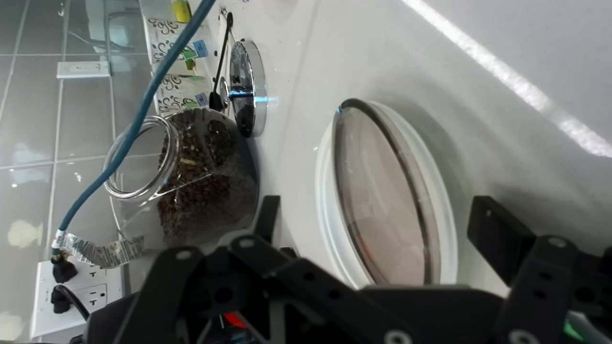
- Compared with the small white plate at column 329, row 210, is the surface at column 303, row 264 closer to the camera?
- yes
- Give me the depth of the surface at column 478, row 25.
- 15.7 centimeters
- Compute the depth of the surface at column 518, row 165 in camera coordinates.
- 14.9 centimeters
